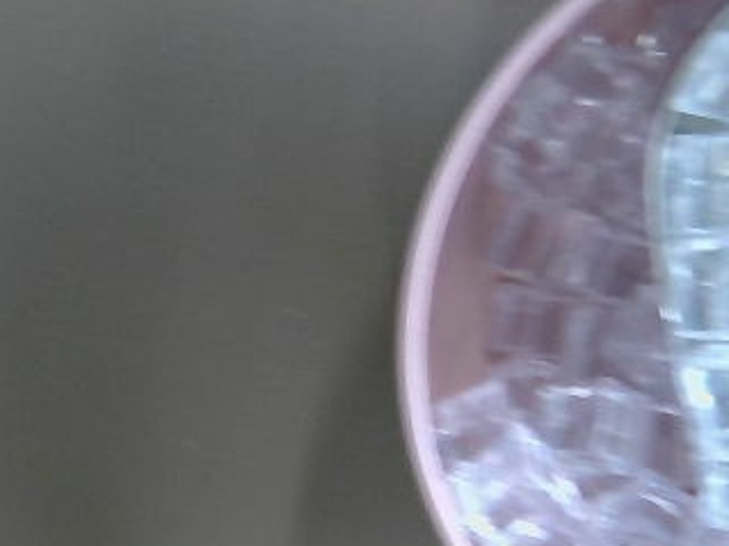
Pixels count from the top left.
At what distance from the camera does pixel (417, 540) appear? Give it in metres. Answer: Close to 0.312 metres.
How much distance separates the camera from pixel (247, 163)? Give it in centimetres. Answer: Roughly 31.1 centimetres from the viewpoint.
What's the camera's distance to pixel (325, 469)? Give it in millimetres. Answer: Roughly 310 millimetres.
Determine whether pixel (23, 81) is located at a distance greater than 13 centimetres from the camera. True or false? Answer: True
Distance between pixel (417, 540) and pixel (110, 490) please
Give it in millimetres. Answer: About 92 millimetres apart.
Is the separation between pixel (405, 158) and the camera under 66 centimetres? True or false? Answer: True
